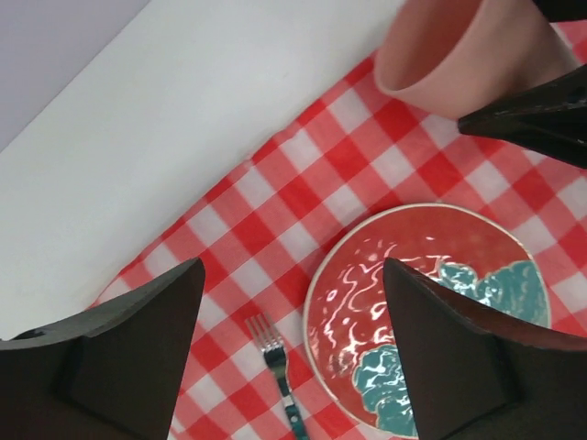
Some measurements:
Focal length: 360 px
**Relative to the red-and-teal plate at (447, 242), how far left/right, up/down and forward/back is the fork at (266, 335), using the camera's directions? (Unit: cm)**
16.6 centimetres to the left, then 9.0 centimetres down, then 2.2 centimetres forward

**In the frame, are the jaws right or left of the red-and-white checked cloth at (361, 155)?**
left

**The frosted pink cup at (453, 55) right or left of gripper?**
right

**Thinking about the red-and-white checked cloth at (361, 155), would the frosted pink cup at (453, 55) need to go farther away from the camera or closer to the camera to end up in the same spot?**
farther

